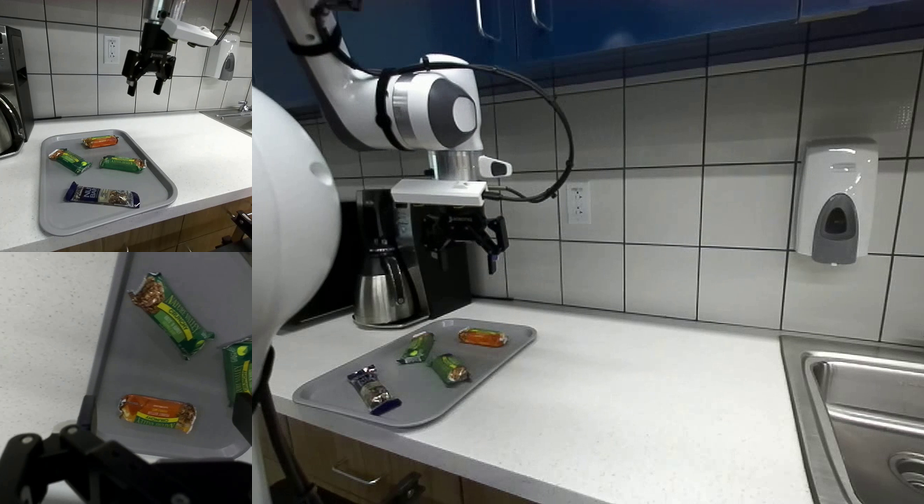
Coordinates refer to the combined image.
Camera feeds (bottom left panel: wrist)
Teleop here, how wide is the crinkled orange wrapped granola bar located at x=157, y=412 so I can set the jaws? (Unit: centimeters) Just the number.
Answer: 4.3
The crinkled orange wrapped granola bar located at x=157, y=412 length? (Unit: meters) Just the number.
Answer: 0.124
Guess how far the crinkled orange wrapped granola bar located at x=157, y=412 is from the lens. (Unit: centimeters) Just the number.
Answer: 38.8
